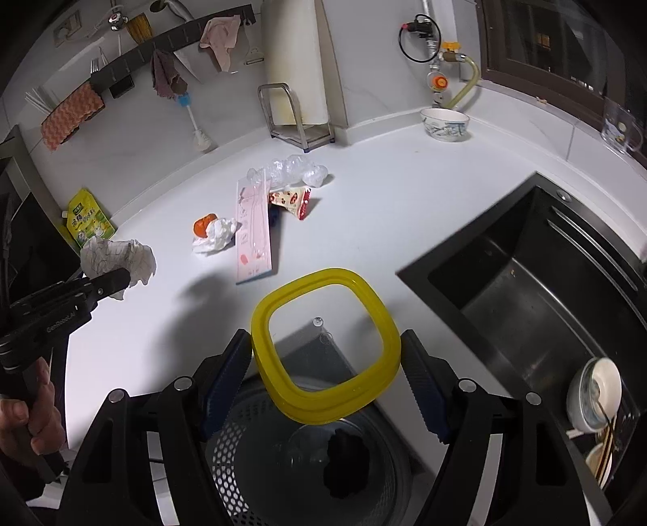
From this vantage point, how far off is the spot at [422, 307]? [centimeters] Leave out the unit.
22.8
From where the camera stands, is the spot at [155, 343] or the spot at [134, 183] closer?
spot at [155, 343]
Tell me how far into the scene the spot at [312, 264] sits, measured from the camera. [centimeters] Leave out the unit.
28.9
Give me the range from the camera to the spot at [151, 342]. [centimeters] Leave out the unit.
25.8
